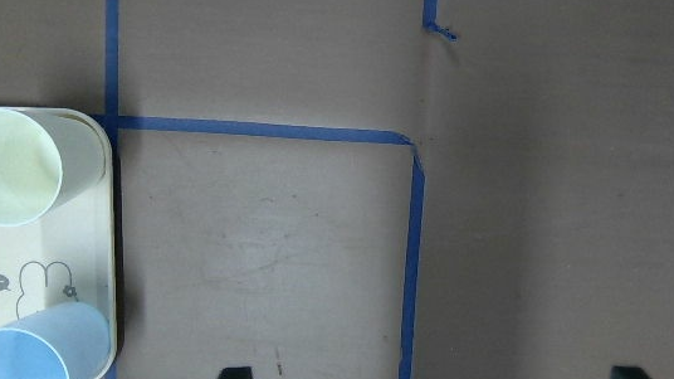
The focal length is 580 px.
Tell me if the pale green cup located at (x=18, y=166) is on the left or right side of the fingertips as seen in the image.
Left.
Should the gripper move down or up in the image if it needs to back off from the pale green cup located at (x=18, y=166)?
Down.
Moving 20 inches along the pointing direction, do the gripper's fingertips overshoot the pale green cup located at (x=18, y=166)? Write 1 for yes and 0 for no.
1
